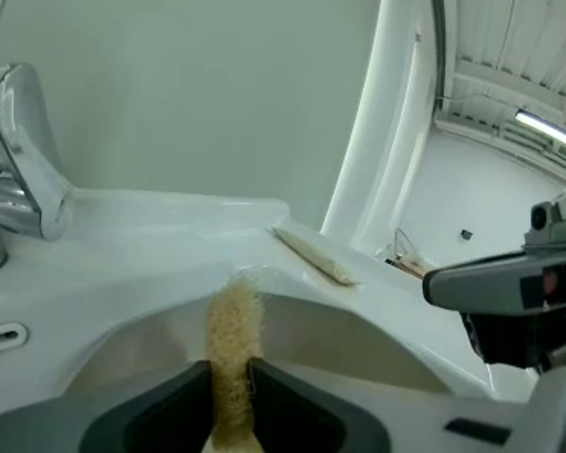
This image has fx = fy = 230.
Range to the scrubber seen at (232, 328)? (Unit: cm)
around 10.2 centimetres
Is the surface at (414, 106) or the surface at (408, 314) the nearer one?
the surface at (408, 314)
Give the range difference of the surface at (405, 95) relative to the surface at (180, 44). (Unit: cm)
around 82.6 centimetres
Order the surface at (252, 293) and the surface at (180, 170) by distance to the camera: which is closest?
the surface at (252, 293)
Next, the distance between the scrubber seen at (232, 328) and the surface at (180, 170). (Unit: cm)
around 39.1 centimetres
